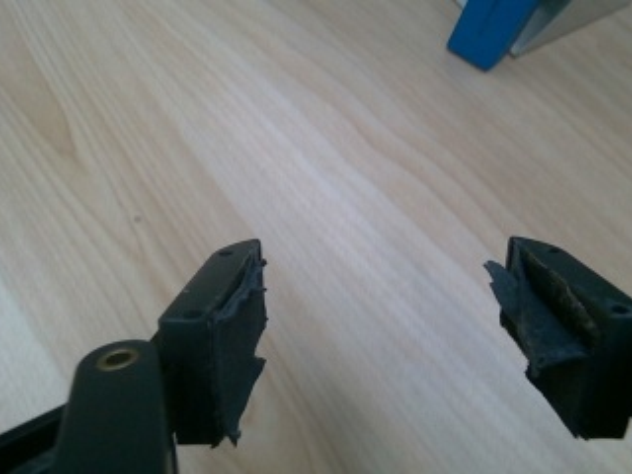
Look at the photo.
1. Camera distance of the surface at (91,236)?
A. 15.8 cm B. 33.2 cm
A
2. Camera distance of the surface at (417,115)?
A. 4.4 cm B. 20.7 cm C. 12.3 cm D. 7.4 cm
B
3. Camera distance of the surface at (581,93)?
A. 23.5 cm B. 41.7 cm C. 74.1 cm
A
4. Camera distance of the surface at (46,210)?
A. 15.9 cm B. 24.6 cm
A
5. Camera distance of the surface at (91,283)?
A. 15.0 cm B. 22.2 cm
A
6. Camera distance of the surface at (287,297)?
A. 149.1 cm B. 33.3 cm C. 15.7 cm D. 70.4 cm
C
